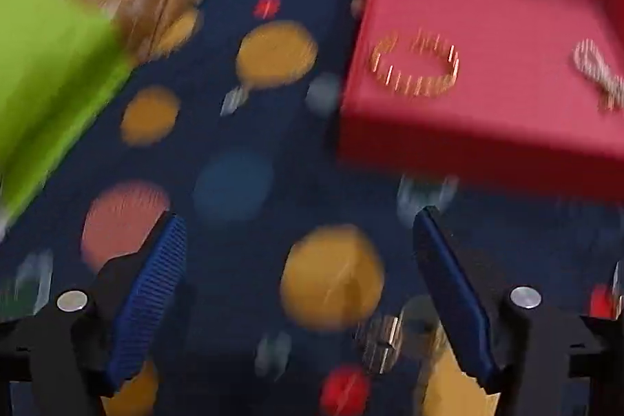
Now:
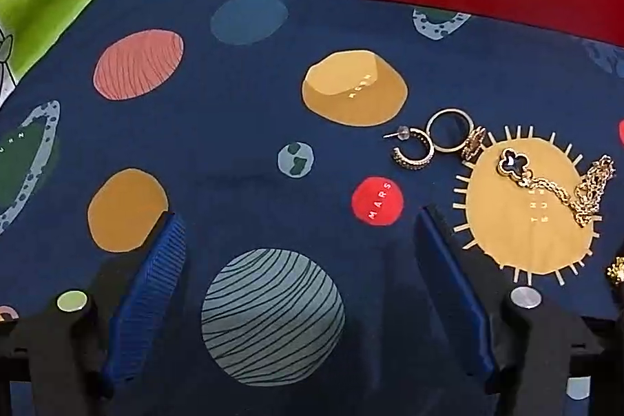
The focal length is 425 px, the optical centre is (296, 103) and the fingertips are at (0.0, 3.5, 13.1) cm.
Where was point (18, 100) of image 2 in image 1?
[11, 245]
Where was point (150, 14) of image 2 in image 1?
[136, 166]
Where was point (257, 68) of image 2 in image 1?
[239, 252]
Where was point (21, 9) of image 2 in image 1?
[7, 151]
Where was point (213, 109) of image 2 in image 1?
[196, 293]
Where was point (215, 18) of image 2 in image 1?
[200, 183]
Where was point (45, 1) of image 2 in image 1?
[31, 137]
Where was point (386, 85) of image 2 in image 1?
[361, 280]
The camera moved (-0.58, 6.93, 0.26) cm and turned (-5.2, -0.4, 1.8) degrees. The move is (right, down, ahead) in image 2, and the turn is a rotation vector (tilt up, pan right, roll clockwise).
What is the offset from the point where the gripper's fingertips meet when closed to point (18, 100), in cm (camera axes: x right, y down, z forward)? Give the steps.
In image 1: (11, 245)
Lens distortion: too large to triangulate
Depth by eye ≈ 19.4 cm
Right of the camera ≈ -15.1 cm
Down from the camera ≈ -0.1 cm
From the fingertips = (right, down, depth) - fingertips = (-15.1, -0.1, 19.4) - (0.0, 3.5, 13.1) = (-15.1, -3.6, 6.3) cm
Would the fingertips close on that exact spot? no
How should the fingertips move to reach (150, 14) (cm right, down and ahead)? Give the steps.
In image 1: (136, 166)
Lens distortion: too large to triangulate
Depth by eye ≈ 23.0 cm
Right of the camera ≈ -8.4 cm
Down from the camera ≈ -5.1 cm
From the fingertips = (right, down, depth) - fingertips = (-8.4, -5.1, 23.0) - (0.0, 3.5, 13.1) = (-8.4, -8.6, 9.9) cm
Would the fingertips close on that exact spot? no
